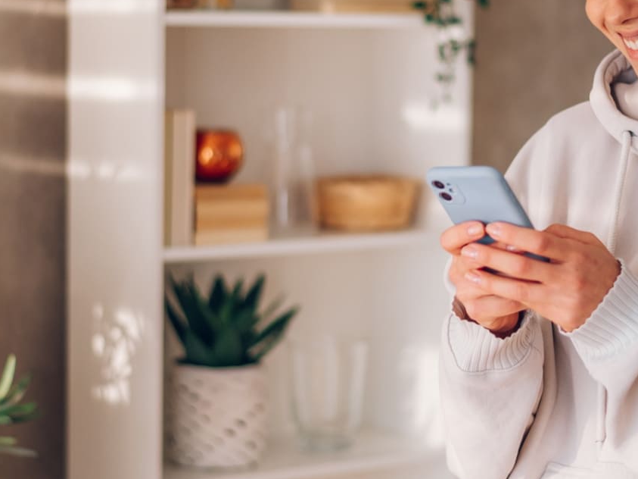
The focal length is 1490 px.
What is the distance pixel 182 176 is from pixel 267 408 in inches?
23.4

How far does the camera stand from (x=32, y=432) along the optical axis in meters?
3.00

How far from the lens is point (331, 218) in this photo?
306cm

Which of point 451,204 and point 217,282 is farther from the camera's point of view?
point 217,282

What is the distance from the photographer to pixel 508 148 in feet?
11.6

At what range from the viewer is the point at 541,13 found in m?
3.54

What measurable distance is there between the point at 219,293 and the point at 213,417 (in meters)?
0.24

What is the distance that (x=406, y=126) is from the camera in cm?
319

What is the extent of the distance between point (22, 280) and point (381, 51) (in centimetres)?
93

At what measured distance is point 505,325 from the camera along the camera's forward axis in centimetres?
162

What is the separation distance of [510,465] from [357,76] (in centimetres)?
171

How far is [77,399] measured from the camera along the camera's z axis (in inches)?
114

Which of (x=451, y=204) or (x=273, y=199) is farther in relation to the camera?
(x=273, y=199)

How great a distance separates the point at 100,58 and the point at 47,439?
0.78 m

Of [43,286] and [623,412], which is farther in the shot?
[43,286]

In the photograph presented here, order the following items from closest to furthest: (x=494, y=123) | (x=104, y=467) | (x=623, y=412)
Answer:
(x=623, y=412) → (x=104, y=467) → (x=494, y=123)

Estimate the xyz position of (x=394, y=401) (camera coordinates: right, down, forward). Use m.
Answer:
(0.16, 0.35, 3.24)

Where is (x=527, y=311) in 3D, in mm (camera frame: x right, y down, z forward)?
(229, 78, 1630)

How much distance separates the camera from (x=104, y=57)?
282cm

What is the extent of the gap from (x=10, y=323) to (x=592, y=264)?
1730 mm

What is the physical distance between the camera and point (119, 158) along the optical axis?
2779mm

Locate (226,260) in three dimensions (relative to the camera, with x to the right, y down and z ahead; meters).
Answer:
(-0.19, 0.04, 3.13)

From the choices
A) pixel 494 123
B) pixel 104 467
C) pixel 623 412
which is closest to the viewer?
pixel 623 412
